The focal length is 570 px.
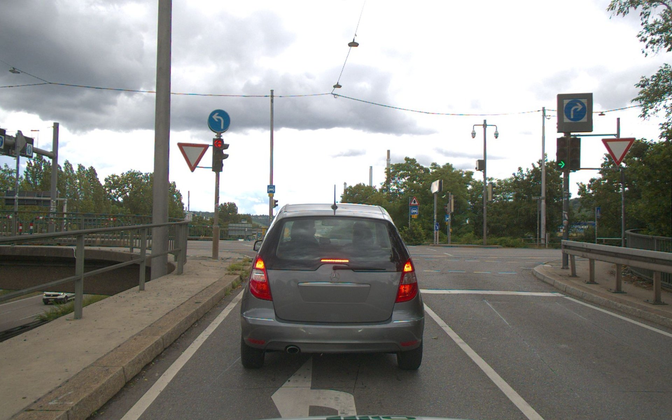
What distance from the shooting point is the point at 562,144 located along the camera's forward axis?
50.6 feet

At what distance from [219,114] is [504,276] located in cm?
855

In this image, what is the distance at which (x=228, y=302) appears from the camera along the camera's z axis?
9.16 m

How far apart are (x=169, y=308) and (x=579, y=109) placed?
488 inches

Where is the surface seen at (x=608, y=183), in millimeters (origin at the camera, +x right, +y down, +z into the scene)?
(21314, -1785, 45199)

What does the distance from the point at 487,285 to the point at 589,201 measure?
146 ft

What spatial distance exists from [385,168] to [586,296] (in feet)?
218

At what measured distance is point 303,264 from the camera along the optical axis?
5.00 m

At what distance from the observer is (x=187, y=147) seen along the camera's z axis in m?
15.0

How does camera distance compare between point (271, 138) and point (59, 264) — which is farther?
point (271, 138)

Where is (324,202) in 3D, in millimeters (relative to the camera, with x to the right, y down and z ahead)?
(-182, -47, 6115)

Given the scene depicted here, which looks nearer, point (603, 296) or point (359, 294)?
point (359, 294)

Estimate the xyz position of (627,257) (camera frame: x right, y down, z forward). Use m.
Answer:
(5.20, 0.89, 10.27)

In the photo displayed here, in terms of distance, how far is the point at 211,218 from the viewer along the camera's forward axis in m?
38.2

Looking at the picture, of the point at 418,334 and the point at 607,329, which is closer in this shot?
the point at 418,334

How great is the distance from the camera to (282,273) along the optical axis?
5067 mm

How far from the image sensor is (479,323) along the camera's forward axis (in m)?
7.99

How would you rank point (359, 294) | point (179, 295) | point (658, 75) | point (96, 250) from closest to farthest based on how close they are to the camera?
point (359, 294)
point (179, 295)
point (96, 250)
point (658, 75)

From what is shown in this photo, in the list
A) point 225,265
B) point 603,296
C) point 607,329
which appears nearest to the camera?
point 607,329

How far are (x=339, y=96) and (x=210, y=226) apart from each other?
11910mm

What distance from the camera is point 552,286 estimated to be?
12.3 m

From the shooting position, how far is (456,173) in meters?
60.4

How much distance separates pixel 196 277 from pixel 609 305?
7585 millimetres
